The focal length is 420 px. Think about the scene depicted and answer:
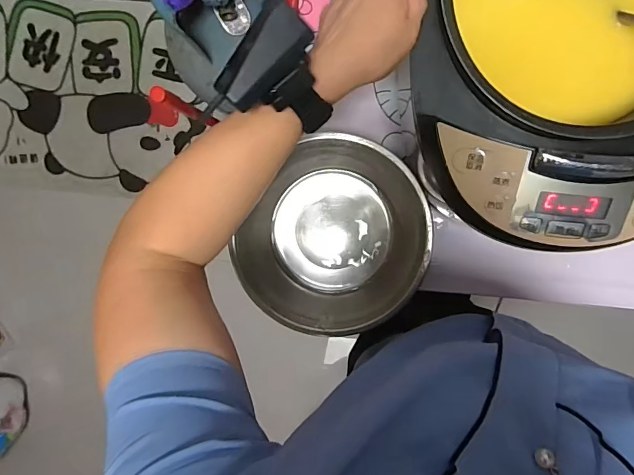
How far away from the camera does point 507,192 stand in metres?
0.315

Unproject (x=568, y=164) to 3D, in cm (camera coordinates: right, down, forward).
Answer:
(18.0, -5.3, 29.5)

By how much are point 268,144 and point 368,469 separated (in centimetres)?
22.7

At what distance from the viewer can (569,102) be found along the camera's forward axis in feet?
1.269

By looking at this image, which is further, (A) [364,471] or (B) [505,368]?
(B) [505,368]

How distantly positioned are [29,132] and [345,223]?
1.291 meters

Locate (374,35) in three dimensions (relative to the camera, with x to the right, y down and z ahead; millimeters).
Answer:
(41, -142, 296)

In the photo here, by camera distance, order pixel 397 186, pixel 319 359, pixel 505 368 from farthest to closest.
pixel 319 359
pixel 397 186
pixel 505 368

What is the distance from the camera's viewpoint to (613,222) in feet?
1.034

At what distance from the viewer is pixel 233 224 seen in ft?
1.079

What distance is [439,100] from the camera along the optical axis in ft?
1.115

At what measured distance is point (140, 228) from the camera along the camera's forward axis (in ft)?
0.963

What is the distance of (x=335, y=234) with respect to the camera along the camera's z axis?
51.0 centimetres

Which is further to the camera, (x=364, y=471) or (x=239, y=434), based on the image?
(x=239, y=434)

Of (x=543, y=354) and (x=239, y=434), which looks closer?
(x=239, y=434)

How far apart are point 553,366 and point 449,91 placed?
22.0 cm

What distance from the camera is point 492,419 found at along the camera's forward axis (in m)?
0.231

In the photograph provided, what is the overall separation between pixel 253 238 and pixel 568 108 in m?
0.351

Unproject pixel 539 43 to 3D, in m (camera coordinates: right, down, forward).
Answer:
(0.210, -0.183, 0.388)

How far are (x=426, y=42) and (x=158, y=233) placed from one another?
0.251 meters

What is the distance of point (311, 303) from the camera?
18.21 inches

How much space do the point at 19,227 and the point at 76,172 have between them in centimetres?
26.6

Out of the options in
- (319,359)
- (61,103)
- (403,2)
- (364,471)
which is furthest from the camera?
(61,103)
